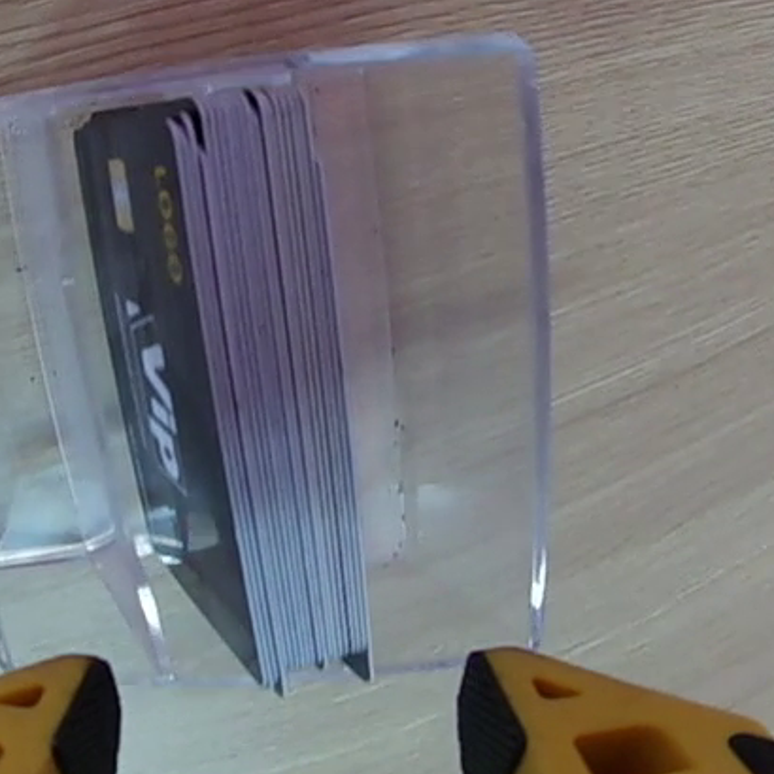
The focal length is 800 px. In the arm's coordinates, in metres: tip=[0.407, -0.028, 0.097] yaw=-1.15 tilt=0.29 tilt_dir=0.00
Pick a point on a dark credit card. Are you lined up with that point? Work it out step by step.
Dark credit card: at (193, 478)
Going straight down, the gripper lands at: (275, 585)
Error right in the picture ≈ -0.011 m
Error up in the picture ≈ 0.015 m
Picture right, in the arm's axes = (cos(yaw), sin(yaw)) = (cos(-1.15), sin(-1.15)) = (0.408, -0.913)
Picture up, in the arm's axes = (-sin(yaw), cos(yaw)) = (0.913, 0.408)
Move = error right · picture right + error up · picture up = -0.011 · (0.408, -0.913) + 0.015 · (0.913, 0.408) = (0.009, 0.016) m
New position = tip + move = (0.407, -0.028) + (0.009, 0.016) = (0.416, -0.012) m
Length of the move = √(0.009² + 0.016²) = 0.018 m
Lined up (within 0.02 m)? 0.018 < 0.02, so yes
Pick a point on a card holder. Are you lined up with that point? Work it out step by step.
Card holder: at (423, 127)
Going straight down, the gripper lands at: (275, 585)
Error right in the picture ≈ 0.040 m
Error up in the picture ≈ 0.067 m
Picture right, in the arm's axes = (cos(yaw), sin(yaw)) = (cos(-1.15), sin(-1.15)) = (0.408, -0.913)
Picture up, in the arm's axes = (-sin(yaw), cos(yaw)) = (0.913, 0.408)
Move = error right · picture right + error up · picture up = 0.040 · (0.408, -0.913) + 0.067 · (0.913, 0.408) = (0.077, -0.009) m
New position = tip + move = (0.407, -0.028) + (0.077, -0.009) = (0.484, -0.037) m
Length of the move = √(0.077² + (-0.009)²) = 0.078 m
Lined up (within 0.02 m)? 0.078 ≥ 0.02, so no
